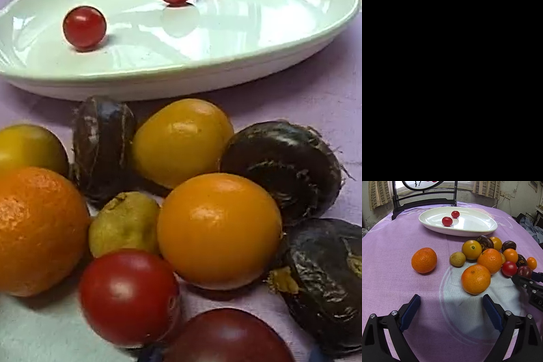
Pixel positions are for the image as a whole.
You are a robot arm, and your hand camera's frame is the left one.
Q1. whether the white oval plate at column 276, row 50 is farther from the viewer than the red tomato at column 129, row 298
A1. yes

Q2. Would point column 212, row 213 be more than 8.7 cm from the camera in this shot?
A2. yes

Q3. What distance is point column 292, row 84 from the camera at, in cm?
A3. 22.2 cm

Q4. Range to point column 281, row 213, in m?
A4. 0.136 m

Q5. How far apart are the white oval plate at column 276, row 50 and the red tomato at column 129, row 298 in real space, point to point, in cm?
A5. 12.7 cm

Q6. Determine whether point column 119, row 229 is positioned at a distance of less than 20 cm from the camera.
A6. yes

